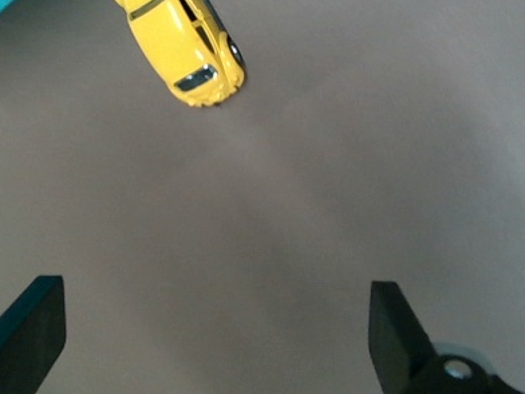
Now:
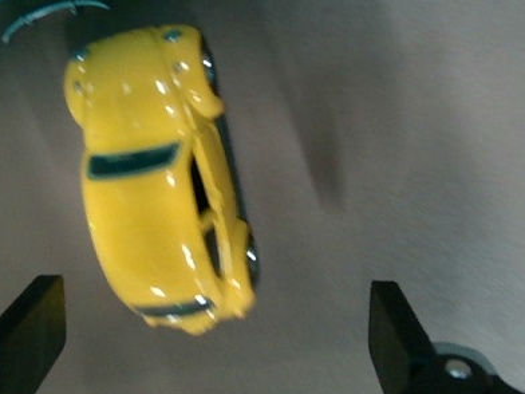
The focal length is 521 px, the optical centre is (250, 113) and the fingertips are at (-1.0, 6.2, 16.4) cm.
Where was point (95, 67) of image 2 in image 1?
out of view
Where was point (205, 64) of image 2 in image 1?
out of view
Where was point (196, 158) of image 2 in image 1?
out of view
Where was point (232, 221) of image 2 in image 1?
[213, 26]
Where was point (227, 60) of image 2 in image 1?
out of view
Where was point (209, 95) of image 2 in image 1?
out of view
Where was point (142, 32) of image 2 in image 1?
out of view
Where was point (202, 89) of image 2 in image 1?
out of view
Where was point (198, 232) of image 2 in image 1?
[193, 30]
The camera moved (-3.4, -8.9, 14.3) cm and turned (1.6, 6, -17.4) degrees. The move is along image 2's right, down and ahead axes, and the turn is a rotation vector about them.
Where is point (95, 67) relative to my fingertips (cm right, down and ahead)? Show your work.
Same point in image 1: out of view, so can't triangulate
Depth ≈ 16.5 cm
Right of the camera = (x − centre x) × depth ÷ focal length = (95 − 250) × 16.5 ÷ 521 = -4.9 cm
Down from the camera = (y − centre y) × depth ÷ focal length = (67 − 113) × 16.5 ÷ 521 = -1.5 cm
Offset = (right, down, depth) − fingertips = (-4.9, -1.5, 16.5) − (-1.0, 6.2, 16.4) = (-3.9, -7.7, 0.1) cm
Is that point where the fingertips would close? no
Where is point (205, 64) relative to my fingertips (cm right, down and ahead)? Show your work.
Same point in image 1: out of view, so can't triangulate
Depth ≈ 17.3 cm
Right of the camera = (x − centre x) × depth ÷ focal length = (205 − 250) × 17.3 ÷ 521 = -1.5 cm
Down from the camera = (y − centre y) × depth ÷ focal length = (64 − 113) × 17.3 ÷ 521 = -1.6 cm
Offset = (right, down, depth) − fingertips = (-1.5, -1.6, 17.3) − (-1.0, 6.2, 16.4) = (-0.5, -7.8, 0.9) cm
Is that point where the fingertips would close? no
